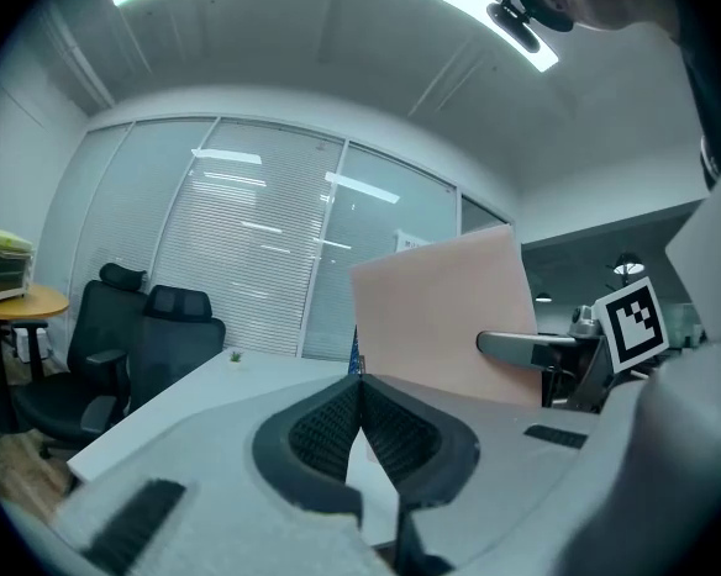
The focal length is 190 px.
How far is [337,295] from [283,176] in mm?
888

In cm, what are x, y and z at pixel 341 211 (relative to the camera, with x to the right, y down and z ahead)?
(-13.0, -52.4, 121.0)

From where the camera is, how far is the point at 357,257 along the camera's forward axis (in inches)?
48.43

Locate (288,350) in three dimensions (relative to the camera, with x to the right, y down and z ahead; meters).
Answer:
(-0.440, 0.387, 1.067)

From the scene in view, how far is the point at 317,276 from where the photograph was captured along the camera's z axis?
1.151 m

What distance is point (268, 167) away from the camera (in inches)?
41.77

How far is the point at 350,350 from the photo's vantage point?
3.903 feet

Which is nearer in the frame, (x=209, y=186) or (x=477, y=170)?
(x=209, y=186)

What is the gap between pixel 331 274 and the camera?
117.7 cm

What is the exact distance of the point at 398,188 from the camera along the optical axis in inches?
53.09

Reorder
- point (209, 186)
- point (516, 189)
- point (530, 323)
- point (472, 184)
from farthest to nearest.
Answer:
1. point (516, 189)
2. point (472, 184)
3. point (209, 186)
4. point (530, 323)

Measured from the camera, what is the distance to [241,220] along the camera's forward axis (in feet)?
3.300

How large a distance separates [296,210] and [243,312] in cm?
72.1

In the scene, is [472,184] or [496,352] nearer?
[496,352]

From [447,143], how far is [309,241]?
5.828 ft

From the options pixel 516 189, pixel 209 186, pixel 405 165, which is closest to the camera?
pixel 209 186

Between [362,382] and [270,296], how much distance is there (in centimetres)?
109.1

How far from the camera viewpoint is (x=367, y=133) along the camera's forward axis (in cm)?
128.6

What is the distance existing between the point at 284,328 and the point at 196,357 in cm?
50.4

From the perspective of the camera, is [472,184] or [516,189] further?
[516,189]

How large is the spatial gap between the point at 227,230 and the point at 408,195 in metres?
1.322

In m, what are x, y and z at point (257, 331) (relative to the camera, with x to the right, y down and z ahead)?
(-0.615, 0.261, 1.016)

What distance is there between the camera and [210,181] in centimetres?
93.6
